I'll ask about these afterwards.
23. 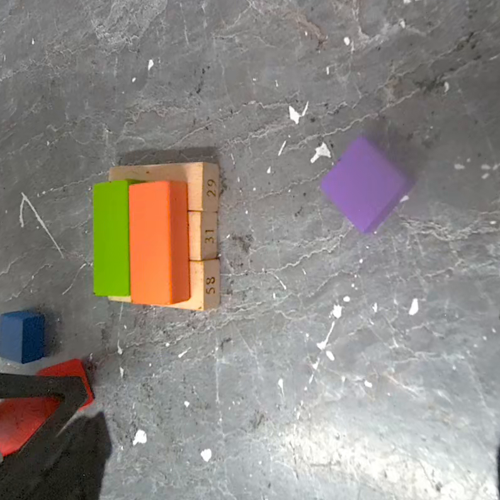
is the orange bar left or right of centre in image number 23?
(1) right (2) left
(2)
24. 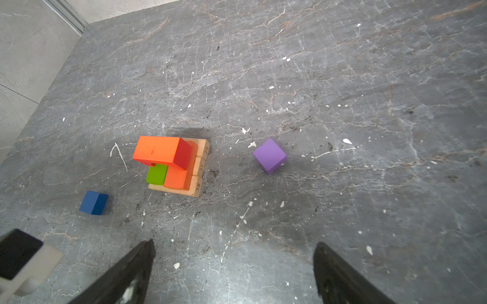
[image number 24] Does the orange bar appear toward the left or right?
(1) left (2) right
(1)
